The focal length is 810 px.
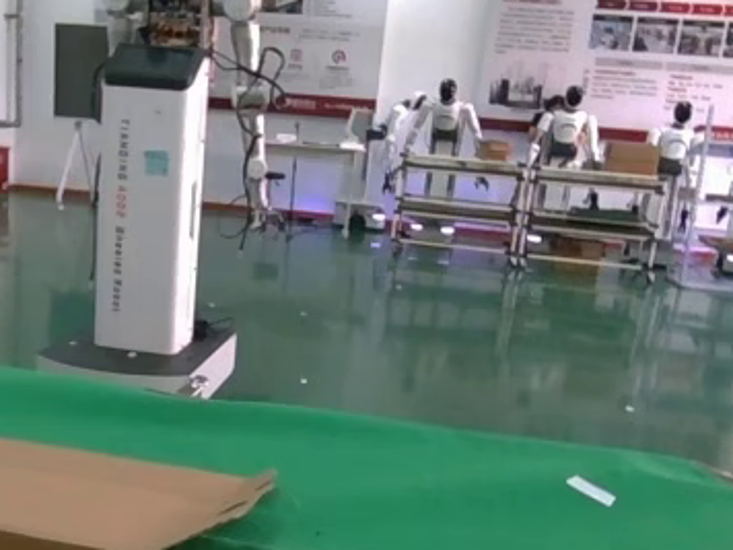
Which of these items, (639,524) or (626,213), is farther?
(626,213)

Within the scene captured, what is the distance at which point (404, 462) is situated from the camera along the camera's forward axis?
699mm

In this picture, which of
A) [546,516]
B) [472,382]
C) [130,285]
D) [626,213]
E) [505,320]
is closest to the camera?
[546,516]

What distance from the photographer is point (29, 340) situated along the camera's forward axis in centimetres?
341.9

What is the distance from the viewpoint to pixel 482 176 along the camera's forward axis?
617.8cm

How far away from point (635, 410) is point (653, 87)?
148.67 inches

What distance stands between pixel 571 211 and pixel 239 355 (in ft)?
11.076

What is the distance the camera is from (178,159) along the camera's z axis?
2.452 meters

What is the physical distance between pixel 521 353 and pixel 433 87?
314.0cm

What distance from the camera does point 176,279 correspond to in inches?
99.42

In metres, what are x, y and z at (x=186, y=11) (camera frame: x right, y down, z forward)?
(-0.564, -0.820, 2.541)

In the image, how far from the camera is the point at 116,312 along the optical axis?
2537mm

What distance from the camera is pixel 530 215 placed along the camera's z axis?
19.865 feet

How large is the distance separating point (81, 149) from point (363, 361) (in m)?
4.121

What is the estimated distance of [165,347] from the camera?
2571 mm

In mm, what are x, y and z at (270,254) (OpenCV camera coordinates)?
(-668, -139, 5589)

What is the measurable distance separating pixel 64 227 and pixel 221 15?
3.671 m

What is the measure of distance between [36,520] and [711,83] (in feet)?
22.151

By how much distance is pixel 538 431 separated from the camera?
304.2 cm

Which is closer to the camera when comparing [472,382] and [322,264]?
[472,382]

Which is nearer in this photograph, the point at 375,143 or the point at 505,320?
the point at 505,320

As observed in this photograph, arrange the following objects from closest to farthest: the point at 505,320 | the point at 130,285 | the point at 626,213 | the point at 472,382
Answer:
the point at 130,285 < the point at 472,382 < the point at 505,320 < the point at 626,213

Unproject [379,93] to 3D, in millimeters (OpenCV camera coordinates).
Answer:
(89, -1417, 6555)
